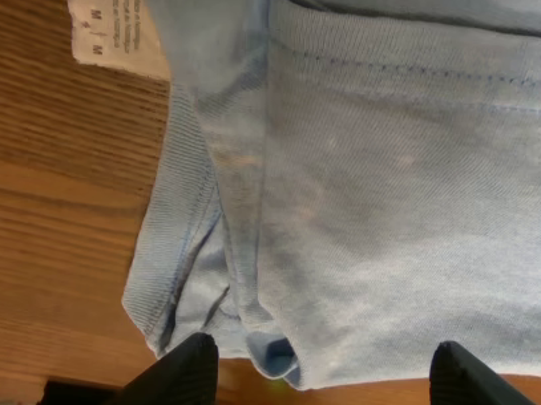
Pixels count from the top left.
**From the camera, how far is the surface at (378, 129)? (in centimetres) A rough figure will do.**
12 centimetres

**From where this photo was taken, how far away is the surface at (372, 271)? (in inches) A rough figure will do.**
6 inches

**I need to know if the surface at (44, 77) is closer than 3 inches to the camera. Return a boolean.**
false

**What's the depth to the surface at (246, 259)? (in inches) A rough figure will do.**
7 inches

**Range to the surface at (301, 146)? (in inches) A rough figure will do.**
5 inches

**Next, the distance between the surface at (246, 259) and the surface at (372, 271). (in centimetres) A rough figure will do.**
5 centimetres

